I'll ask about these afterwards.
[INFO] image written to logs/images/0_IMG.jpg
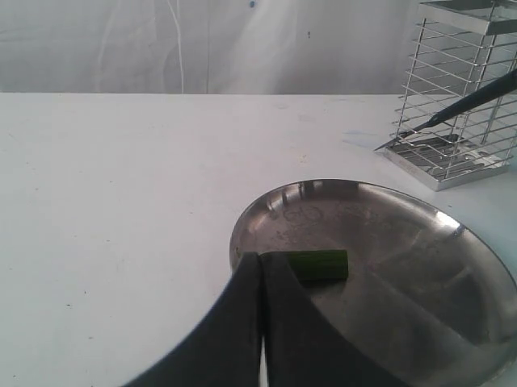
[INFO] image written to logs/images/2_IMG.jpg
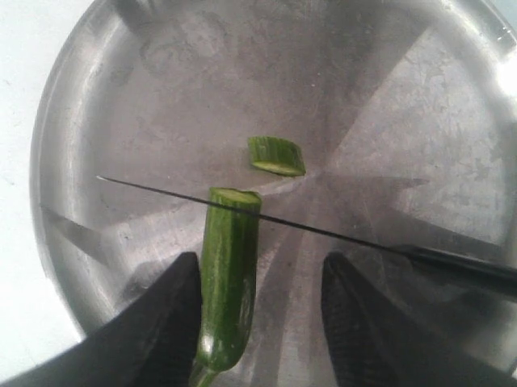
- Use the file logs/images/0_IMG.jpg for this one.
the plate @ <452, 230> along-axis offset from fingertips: 27.5 cm.
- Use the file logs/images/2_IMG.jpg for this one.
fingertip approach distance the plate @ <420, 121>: 11.2 cm.
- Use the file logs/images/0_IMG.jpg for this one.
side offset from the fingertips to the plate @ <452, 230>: Right 20.4 cm.
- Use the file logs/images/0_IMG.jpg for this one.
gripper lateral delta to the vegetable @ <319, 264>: Right 5.1 cm.
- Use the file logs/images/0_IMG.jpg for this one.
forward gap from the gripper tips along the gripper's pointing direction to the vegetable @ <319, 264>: 19.0 cm.
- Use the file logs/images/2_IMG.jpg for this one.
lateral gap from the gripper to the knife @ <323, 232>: Right 3.1 cm.
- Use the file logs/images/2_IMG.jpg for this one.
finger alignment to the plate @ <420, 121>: Right 8.7 cm, up 2.3 cm.
